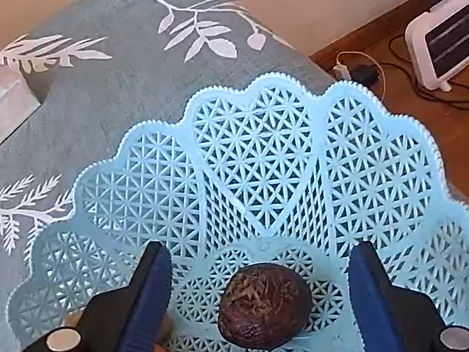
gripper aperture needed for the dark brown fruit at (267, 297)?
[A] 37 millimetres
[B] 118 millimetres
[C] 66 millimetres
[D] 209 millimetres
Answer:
A
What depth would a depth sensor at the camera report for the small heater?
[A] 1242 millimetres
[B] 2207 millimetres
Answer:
A
